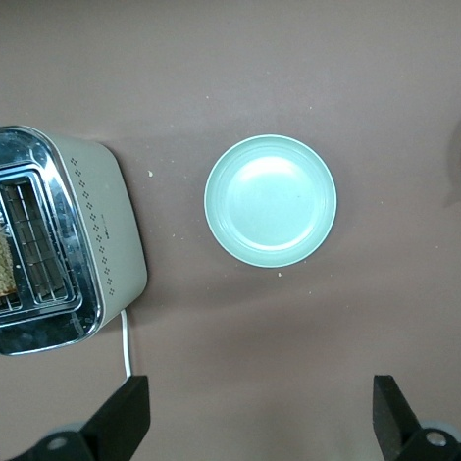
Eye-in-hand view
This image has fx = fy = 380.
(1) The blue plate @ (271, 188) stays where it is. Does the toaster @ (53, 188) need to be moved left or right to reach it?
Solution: right
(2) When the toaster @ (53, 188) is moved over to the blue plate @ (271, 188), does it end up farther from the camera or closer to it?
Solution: farther
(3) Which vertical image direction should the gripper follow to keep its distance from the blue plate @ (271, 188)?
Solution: down
